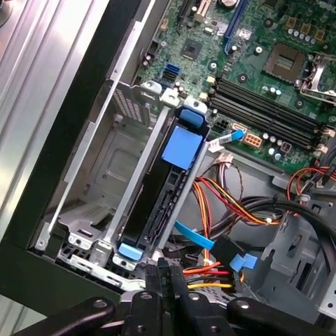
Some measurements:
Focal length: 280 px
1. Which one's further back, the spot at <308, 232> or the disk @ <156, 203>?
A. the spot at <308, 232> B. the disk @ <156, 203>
A.
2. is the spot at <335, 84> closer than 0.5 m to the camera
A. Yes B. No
A.
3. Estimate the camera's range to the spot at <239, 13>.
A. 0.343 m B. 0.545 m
A.
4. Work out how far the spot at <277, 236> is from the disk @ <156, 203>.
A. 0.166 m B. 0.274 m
A.
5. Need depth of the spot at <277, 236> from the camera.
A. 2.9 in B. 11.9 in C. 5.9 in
B.
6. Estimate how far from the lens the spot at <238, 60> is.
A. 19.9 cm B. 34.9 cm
B.
